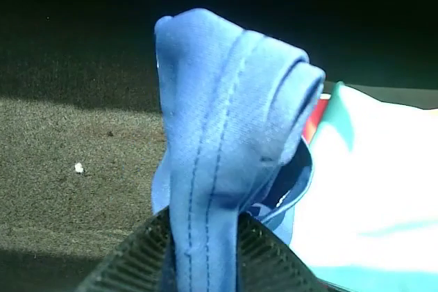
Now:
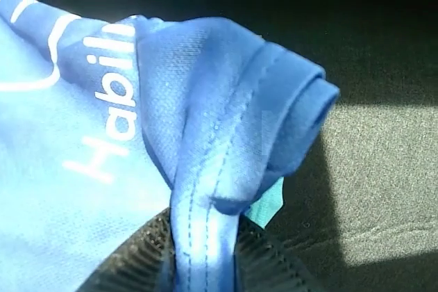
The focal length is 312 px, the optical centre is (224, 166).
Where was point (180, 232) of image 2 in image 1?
moved
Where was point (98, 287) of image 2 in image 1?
on the gripper
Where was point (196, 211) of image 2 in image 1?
moved
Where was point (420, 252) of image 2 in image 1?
out of view
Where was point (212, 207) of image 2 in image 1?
moved
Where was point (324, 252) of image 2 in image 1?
out of view
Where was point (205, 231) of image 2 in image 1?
moved
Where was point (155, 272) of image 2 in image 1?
on the gripper
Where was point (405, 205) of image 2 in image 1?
out of view
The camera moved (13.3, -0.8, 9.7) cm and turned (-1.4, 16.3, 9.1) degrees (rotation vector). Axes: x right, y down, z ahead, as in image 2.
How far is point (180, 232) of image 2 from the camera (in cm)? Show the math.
Same point in image 1: it moved, so can't triangulate
Estimated depth ≈ 11.2 cm
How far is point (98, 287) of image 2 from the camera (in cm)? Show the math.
Same point in image 1: it moves with the camera, so can't triangulate
Estimated depth ≈ 8.6 cm
